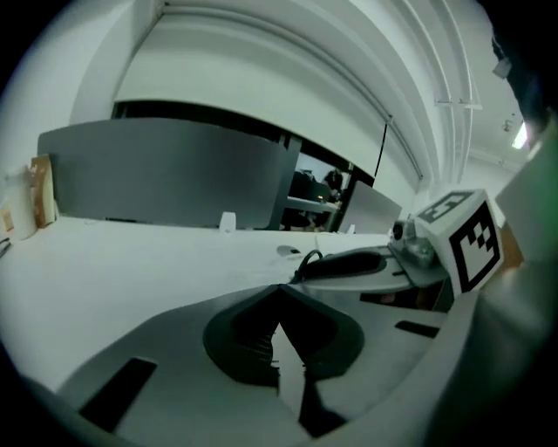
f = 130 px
How far back from the lens is the point at (168,280)? Round it. Answer: About 15 cm
How far back from the lens is the point at (345,130)? Round it. Answer: About 68 cm
How far back from the lens is the point at (268,179)? Round it. Answer: About 33 cm
How far back from the lens is the point at (339,138)? Round it. Answer: About 69 cm
How far back from the lens is the point at (288,156)? Round it. Answer: About 64 cm
